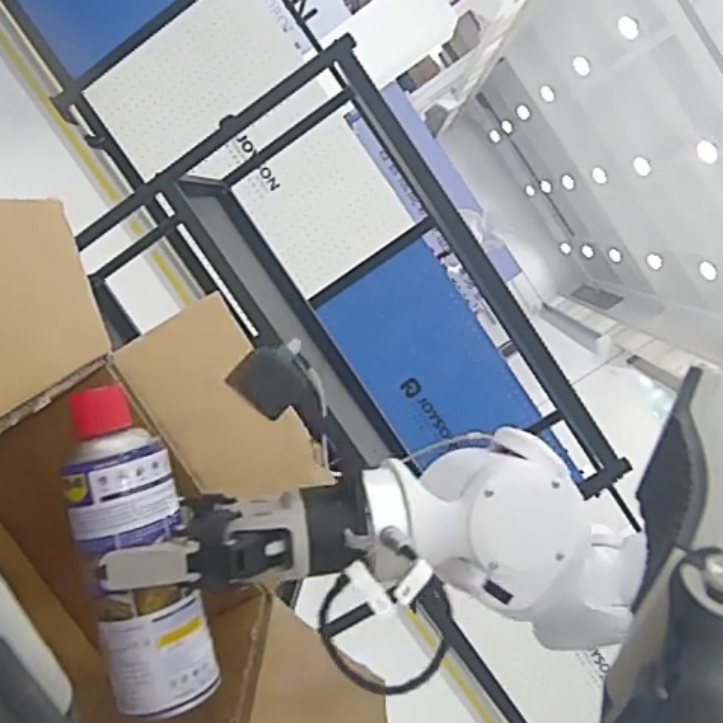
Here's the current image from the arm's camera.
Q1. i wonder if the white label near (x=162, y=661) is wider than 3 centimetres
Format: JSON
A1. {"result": true}

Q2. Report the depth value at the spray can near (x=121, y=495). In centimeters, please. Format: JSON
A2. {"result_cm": 39.9}

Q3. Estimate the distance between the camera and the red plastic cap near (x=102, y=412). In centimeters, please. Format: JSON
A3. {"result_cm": 40.6}

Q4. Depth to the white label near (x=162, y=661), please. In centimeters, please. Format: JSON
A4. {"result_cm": 39.5}

